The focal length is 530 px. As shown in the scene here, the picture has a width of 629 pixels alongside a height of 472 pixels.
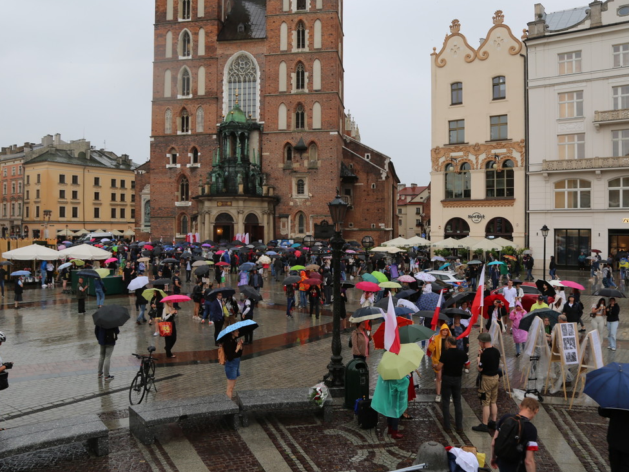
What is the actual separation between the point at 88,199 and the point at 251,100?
35859 millimetres

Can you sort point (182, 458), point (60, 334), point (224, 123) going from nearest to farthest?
point (182, 458), point (60, 334), point (224, 123)

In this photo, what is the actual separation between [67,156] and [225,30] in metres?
34.5

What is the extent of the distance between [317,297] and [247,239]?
20.5 metres

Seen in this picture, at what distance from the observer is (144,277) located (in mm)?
16579

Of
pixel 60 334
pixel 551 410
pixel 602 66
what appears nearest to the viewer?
pixel 551 410

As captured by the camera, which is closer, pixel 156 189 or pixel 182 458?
pixel 182 458

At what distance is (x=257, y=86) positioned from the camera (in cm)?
5200

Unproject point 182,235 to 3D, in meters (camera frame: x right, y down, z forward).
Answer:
(-12.99, -0.03, 51.19)

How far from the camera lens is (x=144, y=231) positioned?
55318mm

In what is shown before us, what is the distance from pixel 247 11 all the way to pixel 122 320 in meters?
51.8

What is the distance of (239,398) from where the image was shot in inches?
343

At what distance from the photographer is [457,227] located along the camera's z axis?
37.7m

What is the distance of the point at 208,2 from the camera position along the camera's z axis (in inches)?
2041

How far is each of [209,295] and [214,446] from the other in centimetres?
650

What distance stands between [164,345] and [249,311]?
8.16ft

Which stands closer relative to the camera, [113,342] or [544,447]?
[544,447]

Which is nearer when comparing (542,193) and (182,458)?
(182,458)

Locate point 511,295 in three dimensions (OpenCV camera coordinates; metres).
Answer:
(5.80, 1.75, 15.71)

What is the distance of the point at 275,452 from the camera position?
7596 millimetres

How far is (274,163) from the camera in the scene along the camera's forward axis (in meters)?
50.2

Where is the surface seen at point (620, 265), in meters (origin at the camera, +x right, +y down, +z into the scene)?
(15.71, 1.50, 27.53)

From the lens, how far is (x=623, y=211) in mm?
32975
